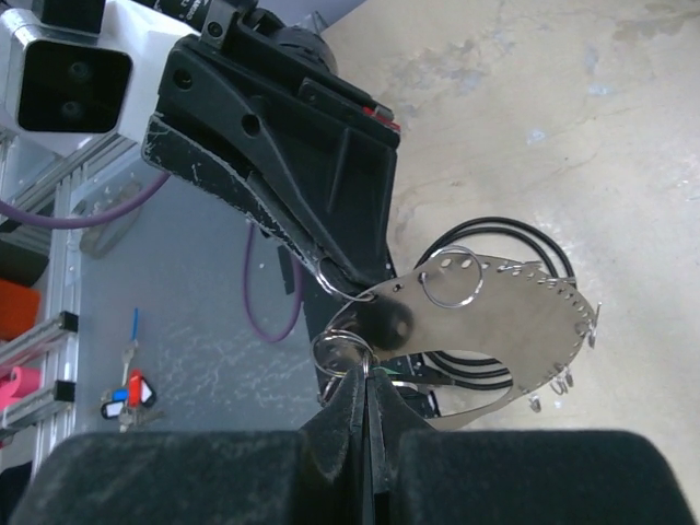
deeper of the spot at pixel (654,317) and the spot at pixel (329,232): The spot at pixel (654,317).
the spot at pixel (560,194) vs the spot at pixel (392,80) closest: The spot at pixel (560,194).
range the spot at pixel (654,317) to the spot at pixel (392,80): 16 inches.
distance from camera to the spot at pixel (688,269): 14 inches.
